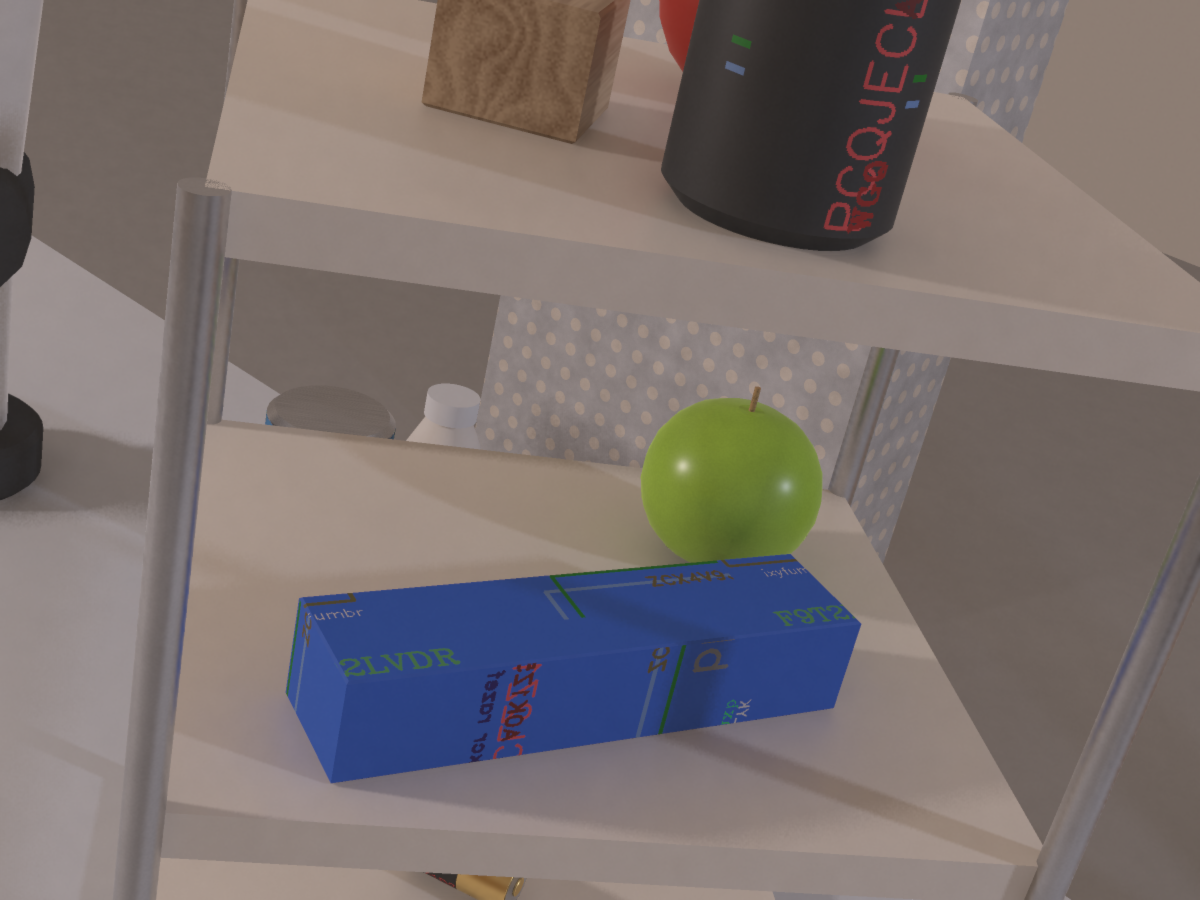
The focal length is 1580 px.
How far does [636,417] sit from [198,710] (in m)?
1.989

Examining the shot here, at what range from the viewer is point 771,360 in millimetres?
2285

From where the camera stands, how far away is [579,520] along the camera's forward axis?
2.155 feet

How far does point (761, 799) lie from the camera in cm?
51.5

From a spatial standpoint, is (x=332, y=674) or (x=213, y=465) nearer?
(x=332, y=674)

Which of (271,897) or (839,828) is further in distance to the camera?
(271,897)

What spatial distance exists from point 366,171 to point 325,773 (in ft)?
0.617

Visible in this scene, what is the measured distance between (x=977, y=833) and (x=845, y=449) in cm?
23.5

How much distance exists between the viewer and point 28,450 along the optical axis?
3.150 ft

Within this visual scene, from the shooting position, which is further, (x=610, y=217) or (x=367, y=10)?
(x=367, y=10)

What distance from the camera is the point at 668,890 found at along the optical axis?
2.449ft

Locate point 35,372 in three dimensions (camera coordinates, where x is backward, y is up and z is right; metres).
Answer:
(-1.116, 0.055, -0.398)

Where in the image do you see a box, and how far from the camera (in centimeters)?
(560, 661), 49.6 centimeters

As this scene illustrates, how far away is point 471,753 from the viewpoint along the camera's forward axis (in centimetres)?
49.8

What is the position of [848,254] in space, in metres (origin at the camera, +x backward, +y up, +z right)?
(-0.426, 0.053, 0.067)

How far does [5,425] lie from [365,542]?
18.06 inches

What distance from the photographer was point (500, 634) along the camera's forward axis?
500mm

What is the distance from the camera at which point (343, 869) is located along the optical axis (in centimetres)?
71.5
